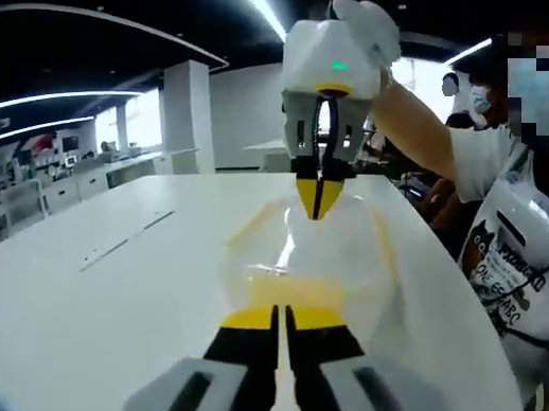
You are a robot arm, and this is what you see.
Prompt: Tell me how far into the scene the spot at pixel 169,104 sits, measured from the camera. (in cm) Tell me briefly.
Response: The z-distance from the camera to the spot at pixel 169,104 is 398.2cm.

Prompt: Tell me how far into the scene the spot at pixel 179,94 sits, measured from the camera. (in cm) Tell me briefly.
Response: The z-distance from the camera to the spot at pixel 179,94 is 387.2cm.

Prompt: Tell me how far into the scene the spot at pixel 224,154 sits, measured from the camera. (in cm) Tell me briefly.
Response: The z-distance from the camera to the spot at pixel 224,154 is 514.1cm.

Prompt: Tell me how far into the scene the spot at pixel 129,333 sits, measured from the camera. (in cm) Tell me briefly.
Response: The z-distance from the camera to the spot at pixel 129,333 is 16.5cm.

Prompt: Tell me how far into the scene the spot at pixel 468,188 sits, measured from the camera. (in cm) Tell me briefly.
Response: The z-distance from the camera to the spot at pixel 468,188 is 27.6cm.

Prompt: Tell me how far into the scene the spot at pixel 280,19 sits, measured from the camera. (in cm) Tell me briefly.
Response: The z-distance from the camera to the spot at pixel 280,19 is 256.1cm.

